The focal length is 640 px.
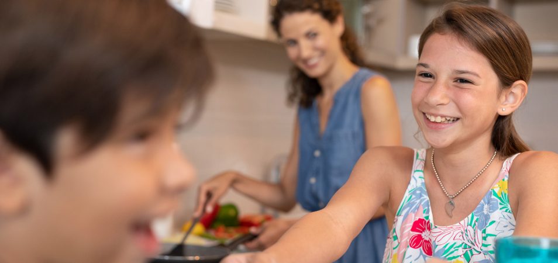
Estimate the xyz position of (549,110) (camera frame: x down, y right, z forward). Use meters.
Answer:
(-0.10, 1.29, 3.04)

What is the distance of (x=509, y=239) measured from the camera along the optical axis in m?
0.65

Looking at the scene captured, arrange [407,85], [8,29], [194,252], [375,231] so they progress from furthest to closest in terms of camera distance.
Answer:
[407,85]
[375,231]
[194,252]
[8,29]

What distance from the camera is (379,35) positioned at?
3.04 metres

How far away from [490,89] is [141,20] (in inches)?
37.5

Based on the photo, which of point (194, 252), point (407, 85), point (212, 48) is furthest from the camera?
point (407, 85)

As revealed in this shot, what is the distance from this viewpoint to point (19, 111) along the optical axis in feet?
1.22

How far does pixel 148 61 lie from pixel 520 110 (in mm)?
2674

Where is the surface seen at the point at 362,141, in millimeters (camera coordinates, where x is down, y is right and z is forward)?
(32, 259, 1962)

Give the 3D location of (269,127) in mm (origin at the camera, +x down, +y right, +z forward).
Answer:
(-21, -43, 3004)

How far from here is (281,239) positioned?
104cm

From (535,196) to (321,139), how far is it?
100 centimetres

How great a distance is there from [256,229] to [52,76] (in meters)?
1.41

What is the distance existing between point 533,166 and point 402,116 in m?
2.12

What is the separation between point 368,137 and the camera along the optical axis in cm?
189

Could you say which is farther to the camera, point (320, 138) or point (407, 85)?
point (407, 85)

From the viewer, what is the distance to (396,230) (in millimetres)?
1273

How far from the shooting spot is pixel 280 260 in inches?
37.7

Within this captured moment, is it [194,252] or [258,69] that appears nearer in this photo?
[194,252]

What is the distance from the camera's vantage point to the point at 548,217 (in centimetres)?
105

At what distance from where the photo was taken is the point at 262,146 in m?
2.95

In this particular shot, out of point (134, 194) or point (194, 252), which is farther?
point (194, 252)

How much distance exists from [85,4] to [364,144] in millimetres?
1616
